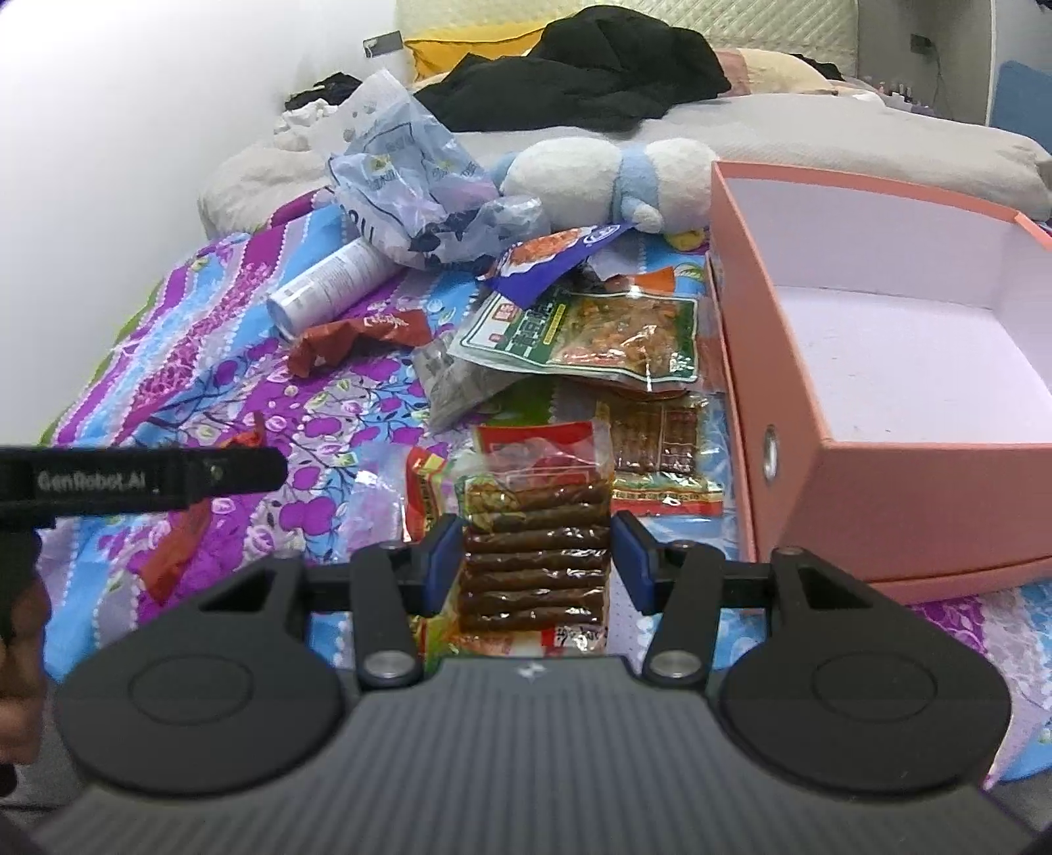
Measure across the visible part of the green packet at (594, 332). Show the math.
Physical span ≈ 14.6 cm
Edge pixels: (471, 316), (697, 347)
Span in the image = √((697 - 471)² + (347 - 316)²) = 228 px
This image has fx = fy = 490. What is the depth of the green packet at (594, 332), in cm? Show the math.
Distance from the camera = focal length × physical span / span in the image = 490 × 14.6 / 228 = 31.4 cm
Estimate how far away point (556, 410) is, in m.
0.320
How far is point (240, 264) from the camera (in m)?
0.588
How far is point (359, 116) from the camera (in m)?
0.489
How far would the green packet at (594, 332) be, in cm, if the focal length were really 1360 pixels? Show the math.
Distance from the camera = focal length × physical span / span in the image = 1360 × 14.6 / 228 = 87.1 cm
